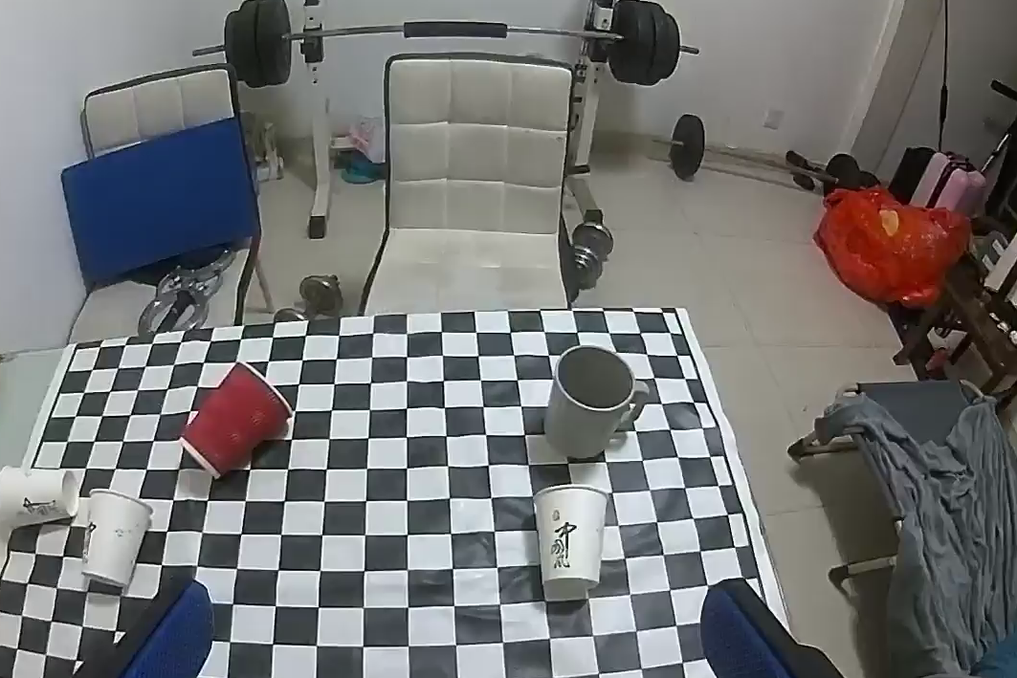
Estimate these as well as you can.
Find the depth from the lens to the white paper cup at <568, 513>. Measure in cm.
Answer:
53.9
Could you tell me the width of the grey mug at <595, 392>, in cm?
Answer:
11.8
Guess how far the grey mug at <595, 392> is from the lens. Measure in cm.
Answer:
63.2
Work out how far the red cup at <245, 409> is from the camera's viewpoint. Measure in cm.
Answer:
59.5
